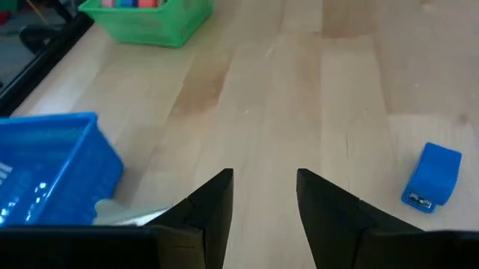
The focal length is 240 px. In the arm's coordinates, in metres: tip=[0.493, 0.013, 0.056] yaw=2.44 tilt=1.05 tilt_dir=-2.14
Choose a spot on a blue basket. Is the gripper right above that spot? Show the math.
Blue basket: at (47, 158)
Where the gripper would land: (278, 223)
Gap right in the image ≈ -0.205 m
Gap up in the image ≈ 0.070 m
Image right, in the arm's axes = (cos(yaw), sin(yaw)) = (cos(2.44), sin(2.44)) = (-0.764, 0.645)
Image up, in the arm's axes = (-sin(yaw), cos(yaw)) = (-0.645, -0.764)
Move = gap right * image right + gap up * image up = -0.205 * (-0.764, 0.645) + 0.070 * (-0.645, -0.764) = (0.111, -0.186) m
Goal = tip + move = (0.493, 0.013) + (0.111, -0.186) = (0.604, -0.173) m
Length of the move = sqrt(0.111^2 + (-0.186)^2) = 0.217 m
Lined up (within 0.02 m)? 0.217 >= 0.02, so no
